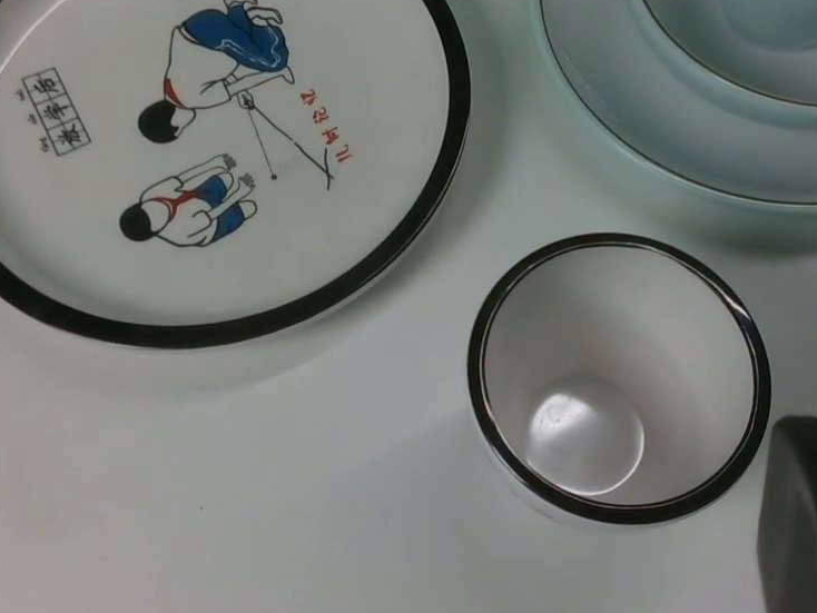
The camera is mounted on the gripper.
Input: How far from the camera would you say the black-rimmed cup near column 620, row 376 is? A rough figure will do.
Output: Approximately 319 mm
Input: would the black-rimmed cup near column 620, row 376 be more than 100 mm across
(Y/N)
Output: N
